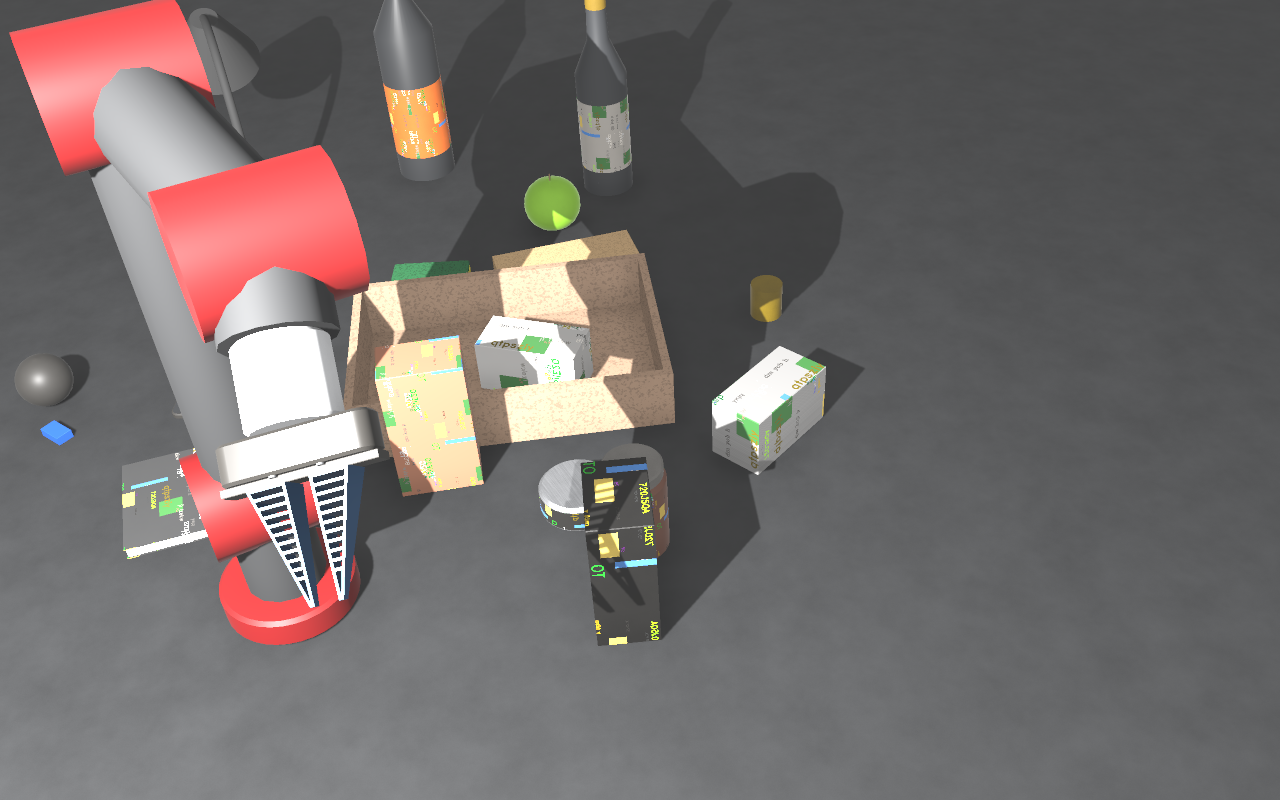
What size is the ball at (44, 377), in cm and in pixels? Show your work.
Actual size ≈ 6.4 cm
Opposite edges: (44, 353), (44, 405)
Apparent size = 405 − 353 = 52 px
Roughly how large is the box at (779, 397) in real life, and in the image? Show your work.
Actual size ≈ 15.5 cm
Opposite edges: (718, 453), (818, 363)
Apparent size = √((818 − 718)² + (453 − 363)²) = 135 px
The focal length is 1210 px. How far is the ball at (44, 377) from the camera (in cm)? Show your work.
Distance from the camera = focal length × actual size / apparent size = 1210 × 6.4 / 52 = 148.9 cm
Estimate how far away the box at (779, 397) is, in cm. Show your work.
Distance from the camera = focal length × actual size / apparent size = 1210 × 15.5 / 135 = 138.9 cm
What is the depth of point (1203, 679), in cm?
113.4
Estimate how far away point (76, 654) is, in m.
1.22
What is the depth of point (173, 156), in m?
0.82
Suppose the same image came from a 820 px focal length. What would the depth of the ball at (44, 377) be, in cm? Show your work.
Distance from the camera = focal length × actual size / apparent size = 820 × 6.4 / 52 = 100.9 cm
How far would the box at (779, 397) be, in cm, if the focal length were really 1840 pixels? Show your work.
Distance from the camera = focal length × actual size / apparent size = 1840 × 15.5 / 135 = 211.3 cm
